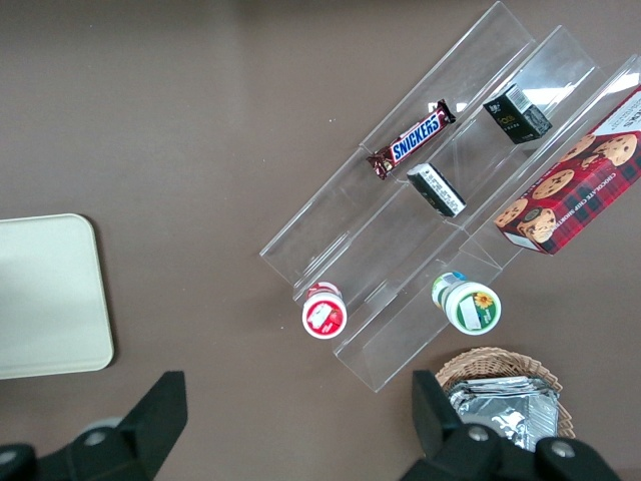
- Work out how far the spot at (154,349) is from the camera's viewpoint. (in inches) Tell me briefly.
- The distance from the camera to the spot at (154,349) is 25.2 inches.
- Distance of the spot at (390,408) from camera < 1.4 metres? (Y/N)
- Y
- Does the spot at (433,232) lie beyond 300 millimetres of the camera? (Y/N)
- Y
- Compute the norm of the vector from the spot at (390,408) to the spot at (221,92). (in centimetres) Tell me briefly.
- The distance from the spot at (390,408) to the spot at (221,92) is 56.6 centimetres.
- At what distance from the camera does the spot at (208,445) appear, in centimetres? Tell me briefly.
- The spot at (208,445) sits 65.8 centimetres from the camera.
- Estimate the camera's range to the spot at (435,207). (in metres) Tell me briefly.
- Along the camera's viewing axis, the spot at (435,207) is 0.479 metres out.
